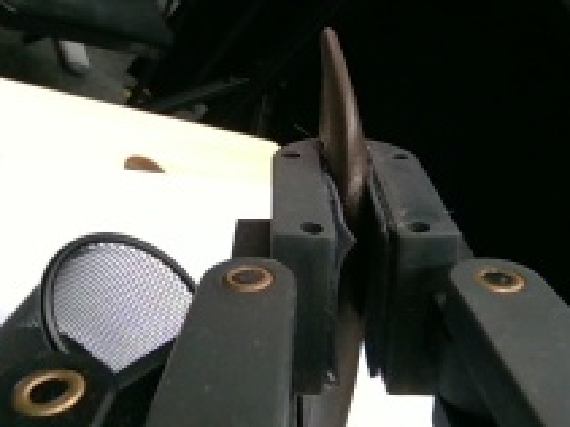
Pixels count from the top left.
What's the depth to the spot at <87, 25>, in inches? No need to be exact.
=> 40
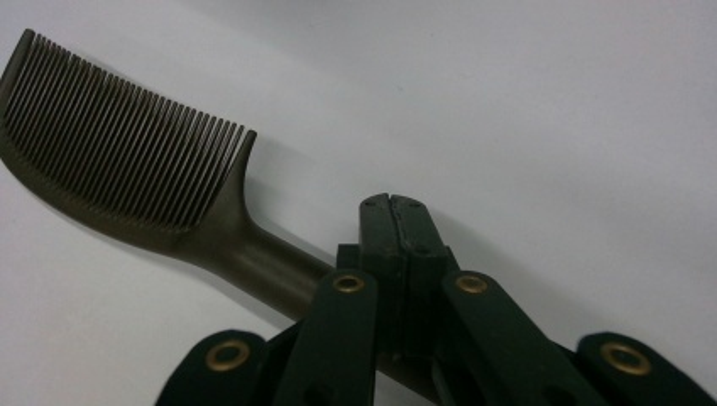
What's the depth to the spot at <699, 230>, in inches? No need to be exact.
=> 4
